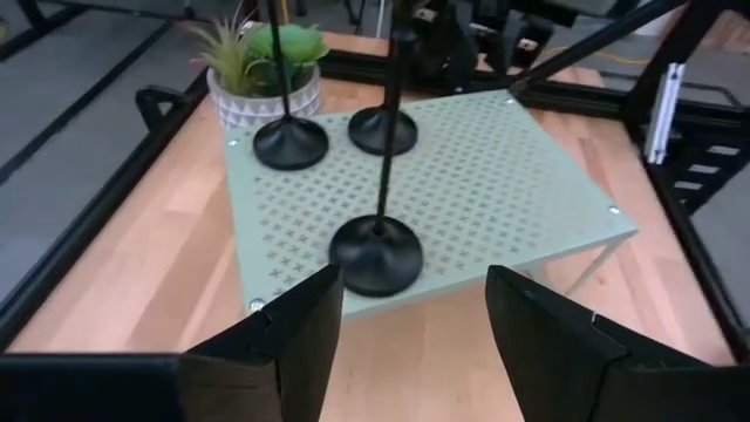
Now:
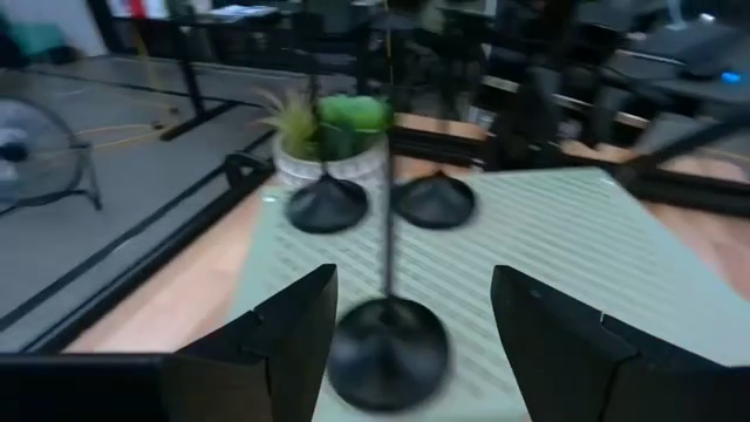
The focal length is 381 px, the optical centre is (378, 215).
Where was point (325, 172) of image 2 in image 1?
[287, 114]
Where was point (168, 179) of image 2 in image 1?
[22, 113]
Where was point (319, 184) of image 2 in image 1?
[281, 126]
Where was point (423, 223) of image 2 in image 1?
[377, 151]
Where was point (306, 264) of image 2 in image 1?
[289, 198]
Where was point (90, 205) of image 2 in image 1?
out of view
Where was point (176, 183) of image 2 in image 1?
[36, 116]
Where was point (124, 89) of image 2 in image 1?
out of view
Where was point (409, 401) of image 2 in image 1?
[401, 285]
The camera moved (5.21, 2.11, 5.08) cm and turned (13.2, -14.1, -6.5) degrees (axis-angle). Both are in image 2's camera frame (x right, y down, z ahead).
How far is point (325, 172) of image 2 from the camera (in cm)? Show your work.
In image 1: (287, 114)
Lens distortion: small
Corrected for the turn = (287, 114) rotated by (-13.2, 14.1, 6.5) degrees = (390, 202)
Shift in x = 390 - 325 = 65 px
Pixels from centre = 390 - 378 = 12 px
Depth = (focal length * move right - pixels from centre * move ahead) / shift = (381 * 5.21 - 12 * 5.08) / 65 = (1985.01 - 60.96) / 65 = 1924.05 / 65 = 29.6 cm
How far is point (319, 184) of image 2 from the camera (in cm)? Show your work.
In image 1: (281, 126)
Lens distortion: small
Corrected for the turn = (281, 126) rotated by (-13.2, 14.1, 6.5) degrees = (383, 212)
Shift in x = 383 - 319 = 64 px
Pixels from centre = 383 - 378 = 5 px
Depth = (focal length * move right - pixels from centre * move ahead) / shift = (381 * 5.21 - 5 * 5.08) / 64 = (1985.01 - 25.4) / 64 = 1959.61 / 64 = 30.6 cm
